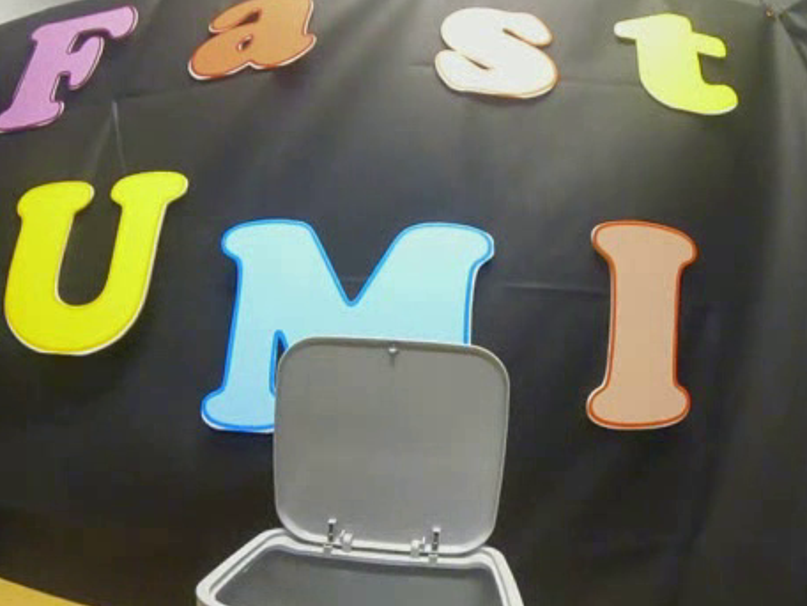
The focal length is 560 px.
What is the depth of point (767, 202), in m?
0.689
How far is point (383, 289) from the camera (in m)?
0.668
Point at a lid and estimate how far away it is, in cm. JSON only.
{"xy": [388, 404], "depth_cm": 45.6}
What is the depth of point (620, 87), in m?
0.705
